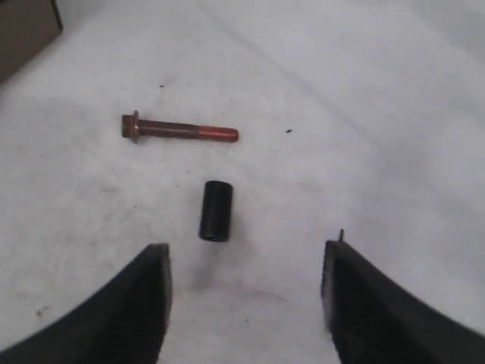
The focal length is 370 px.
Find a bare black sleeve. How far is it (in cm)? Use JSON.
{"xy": [215, 210], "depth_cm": 21.6}
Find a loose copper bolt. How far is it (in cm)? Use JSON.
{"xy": [179, 129], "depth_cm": 23.4}
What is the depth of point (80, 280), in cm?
20.2
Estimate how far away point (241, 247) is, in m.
0.226
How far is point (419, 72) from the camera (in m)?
0.309
